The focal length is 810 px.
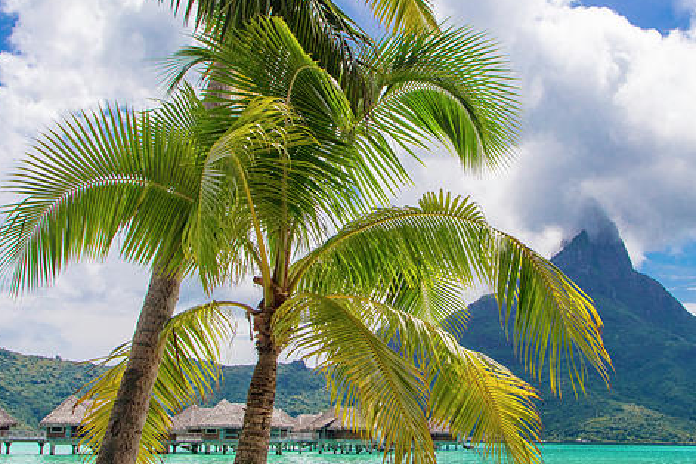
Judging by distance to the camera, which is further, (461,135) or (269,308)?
(461,135)

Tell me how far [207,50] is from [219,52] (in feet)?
0.99

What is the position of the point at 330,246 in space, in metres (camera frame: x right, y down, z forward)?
(-0.11, 0.08, 4.72)

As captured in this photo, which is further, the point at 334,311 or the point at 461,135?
the point at 461,135

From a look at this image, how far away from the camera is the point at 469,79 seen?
17.1ft

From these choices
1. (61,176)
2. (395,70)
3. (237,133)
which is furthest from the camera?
(395,70)

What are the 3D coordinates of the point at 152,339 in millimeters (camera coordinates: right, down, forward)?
(-1118, 612, 4573)

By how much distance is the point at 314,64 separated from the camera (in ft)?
14.4

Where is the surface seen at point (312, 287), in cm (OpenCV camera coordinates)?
(-23, 34, 504)

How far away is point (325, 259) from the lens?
495 centimetres

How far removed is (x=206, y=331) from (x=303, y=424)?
48893mm

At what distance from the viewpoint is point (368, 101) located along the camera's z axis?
4.86 m

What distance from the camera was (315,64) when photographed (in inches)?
174

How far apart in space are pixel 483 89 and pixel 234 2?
175cm

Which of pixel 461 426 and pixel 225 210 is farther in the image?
pixel 461 426

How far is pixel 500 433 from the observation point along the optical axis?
4797 millimetres

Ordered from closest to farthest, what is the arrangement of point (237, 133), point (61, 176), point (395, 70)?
point (237, 133) → point (61, 176) → point (395, 70)

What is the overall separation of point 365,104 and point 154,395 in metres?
2.35

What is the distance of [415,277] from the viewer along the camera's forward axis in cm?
530

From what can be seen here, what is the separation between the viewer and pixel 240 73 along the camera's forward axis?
14.5 ft

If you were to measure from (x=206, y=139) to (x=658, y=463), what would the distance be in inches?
2192

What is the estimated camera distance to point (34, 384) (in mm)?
77473

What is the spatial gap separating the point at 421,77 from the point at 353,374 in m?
1.94
